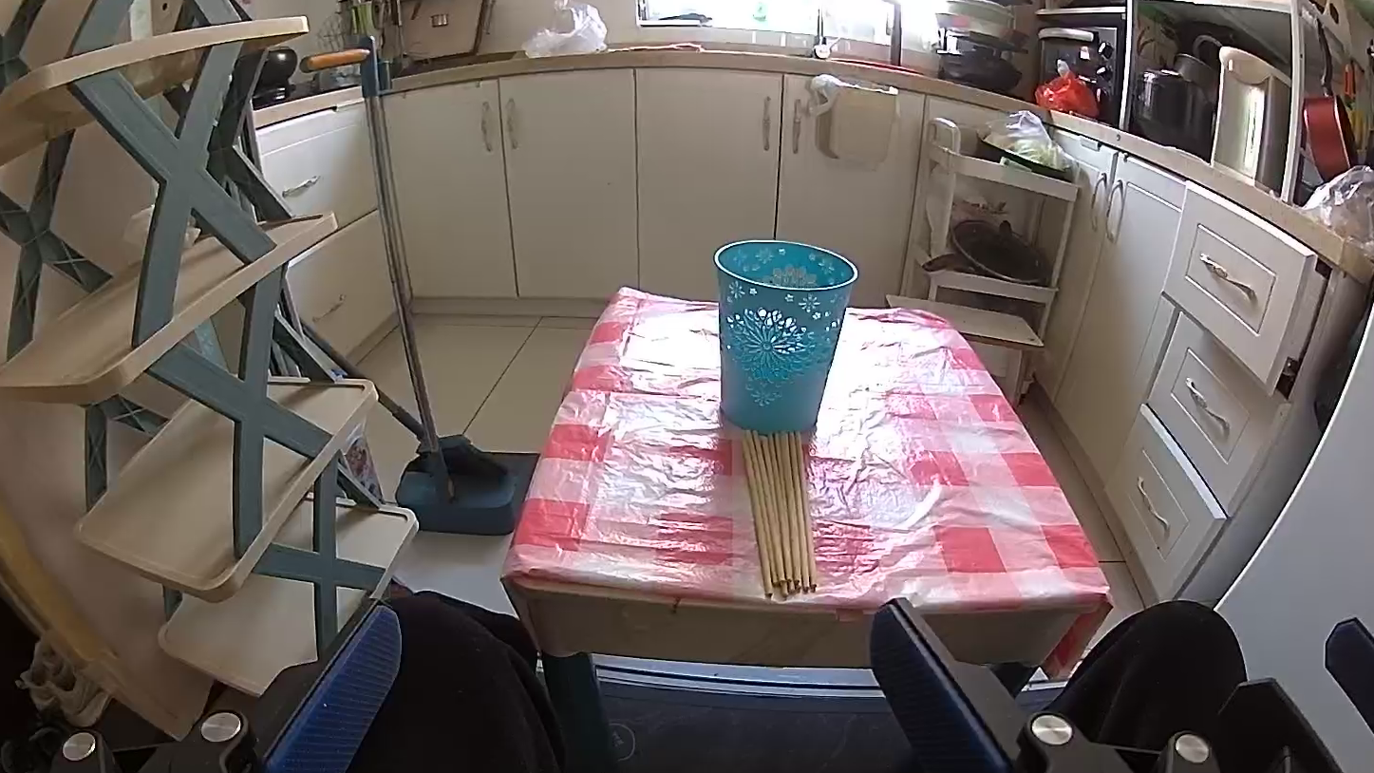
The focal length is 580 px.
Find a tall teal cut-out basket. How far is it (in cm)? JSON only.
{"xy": [785, 295], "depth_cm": 45.9}
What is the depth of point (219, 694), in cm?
45.2
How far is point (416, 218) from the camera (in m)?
1.608
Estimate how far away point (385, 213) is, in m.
0.694
